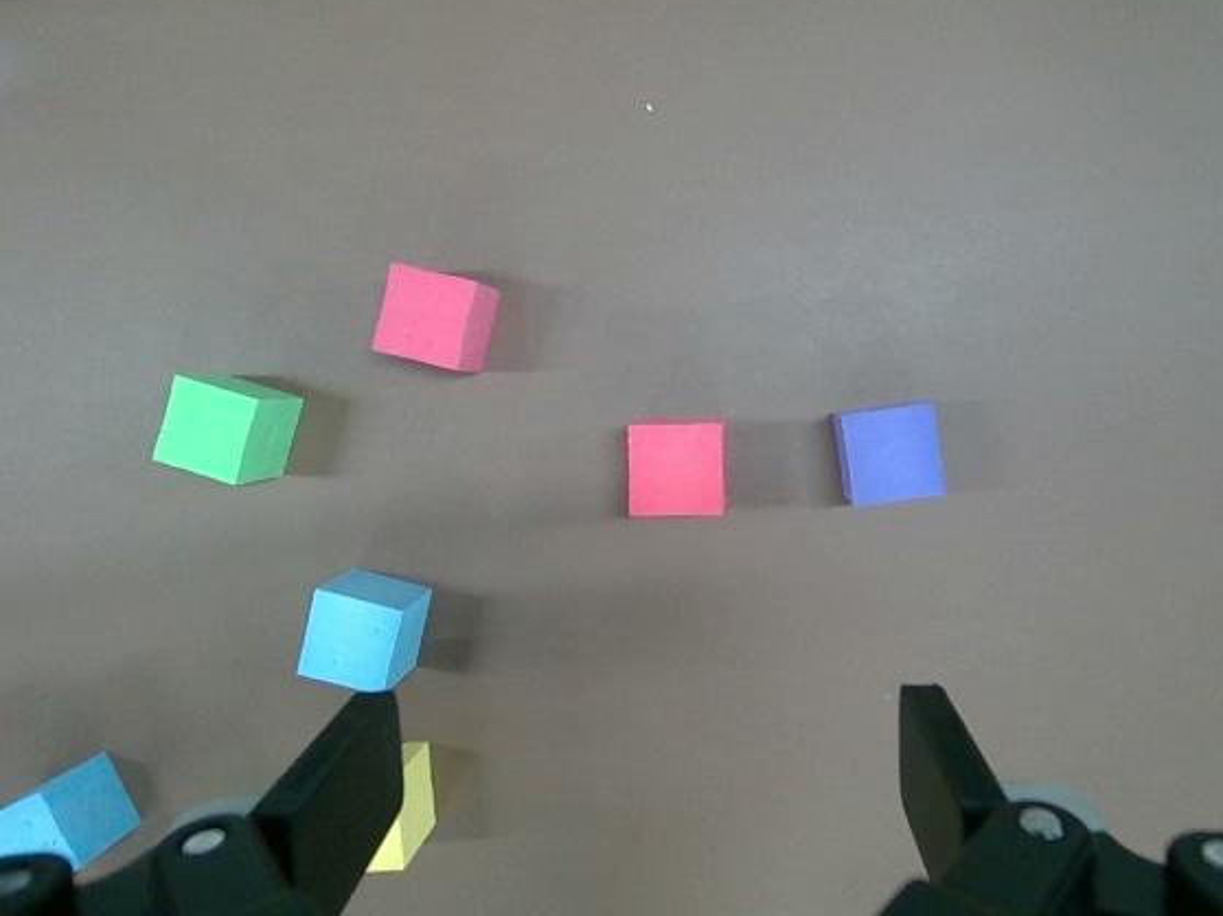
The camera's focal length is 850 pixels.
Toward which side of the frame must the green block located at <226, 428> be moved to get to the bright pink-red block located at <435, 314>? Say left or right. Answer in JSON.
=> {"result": "right"}
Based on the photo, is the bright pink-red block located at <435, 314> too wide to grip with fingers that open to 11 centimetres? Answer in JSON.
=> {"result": false}
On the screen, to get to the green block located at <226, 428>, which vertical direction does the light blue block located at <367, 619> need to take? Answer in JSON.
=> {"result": "up"}
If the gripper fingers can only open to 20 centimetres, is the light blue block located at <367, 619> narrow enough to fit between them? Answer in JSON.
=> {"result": true}
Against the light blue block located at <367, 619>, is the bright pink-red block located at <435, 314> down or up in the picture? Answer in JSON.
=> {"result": "up"}
